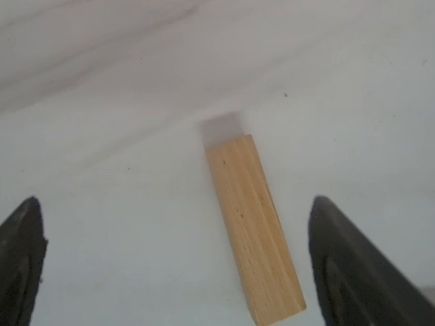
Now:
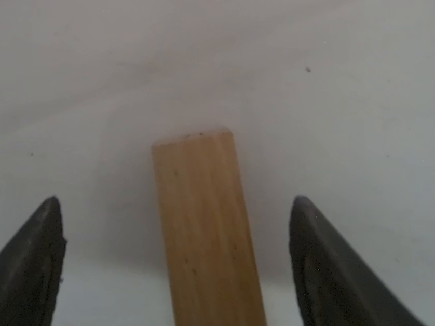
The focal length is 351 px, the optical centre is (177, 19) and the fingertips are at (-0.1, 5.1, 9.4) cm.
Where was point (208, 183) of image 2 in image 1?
[243, 165]
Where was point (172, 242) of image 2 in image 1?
[225, 201]
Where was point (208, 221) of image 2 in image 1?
[245, 186]
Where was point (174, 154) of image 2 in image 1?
[221, 151]
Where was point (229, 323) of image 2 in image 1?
[265, 239]
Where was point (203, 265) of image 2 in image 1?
[246, 211]
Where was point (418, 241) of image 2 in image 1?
[359, 183]
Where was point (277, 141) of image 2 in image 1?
[276, 138]
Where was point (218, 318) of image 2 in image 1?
[259, 238]
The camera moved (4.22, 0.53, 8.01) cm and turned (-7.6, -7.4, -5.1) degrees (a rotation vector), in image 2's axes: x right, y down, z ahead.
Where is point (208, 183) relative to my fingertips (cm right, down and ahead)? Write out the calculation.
Match in image 1: (243, 165)
Lens distortion: small
Corrected for the turn = (243, 165) rotated by (7.6, 7.4, 5.1) degrees = (276, 124)
Parallax in x = 276 - 208 = 68 px
Pixels from centre = 276 - 177 = 99 px
Depth = (focal length × move right - pixels from centre × move ahead) / parallax = (351 × 4.22 - 99 × 8.01) / 68 = (1481.22 - 792.99) / 68 = 688.23 / 68 = 10.1 cm
Right of the camera ≈ 0.9 cm
Down from the camera ≈ 4.4 cm
From the fingertips = (right, down, depth) - fingertips = (0.9, 4.4, 10.1) - (-0.1, 5.1, 9.4) = (1.0, -0.7, 0.7) cm
Is that point where the fingertips would close? maybe
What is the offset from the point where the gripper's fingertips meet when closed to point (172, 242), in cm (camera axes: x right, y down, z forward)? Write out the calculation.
Match in image 1: (225, 201)
Lens distortion: small
Corrected for the turn = (225, 201) rotated by (7.6, 7.4, 5.1) degrees = (254, 154)
Parallax in y = 154 - 242 = -88 px
Pixels from centre = 154 - 19 = 135 px
Depth = (focal length × move down - pixels from centre × move ahead) / parallax = (351 × 0.53 - 135 × 8.01) / (-88) = (186.03 - 1081.35) / (-88) = -895.32 / (-88) = 10.2 cm
Right of the camera ≈ -0.1 cm
Down from the camera ≈ 6.1 cm
From the fingertips = (right, down, depth) - fingertips = (-0.1, 6.1, 10.2) - (-0.1, 5.1, 9.4) = (0.0, 1.0, 0.8) cm
Is that point where the fingertips would close? maybe
